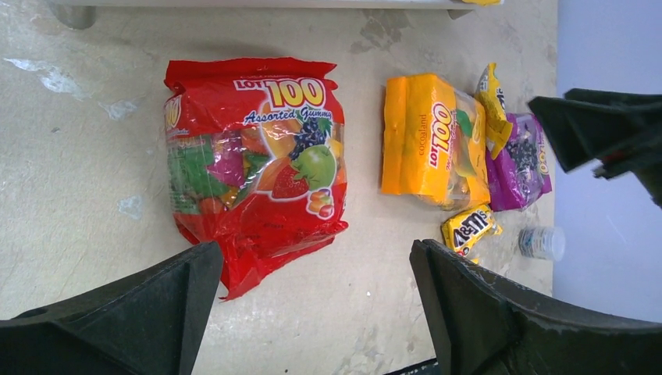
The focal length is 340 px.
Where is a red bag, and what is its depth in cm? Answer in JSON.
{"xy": [256, 117], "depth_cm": 21.5}
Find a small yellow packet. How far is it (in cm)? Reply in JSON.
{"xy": [490, 97], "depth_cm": 45.0}
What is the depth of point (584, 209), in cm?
69.3
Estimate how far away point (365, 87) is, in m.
0.380
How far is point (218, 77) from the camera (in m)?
0.221
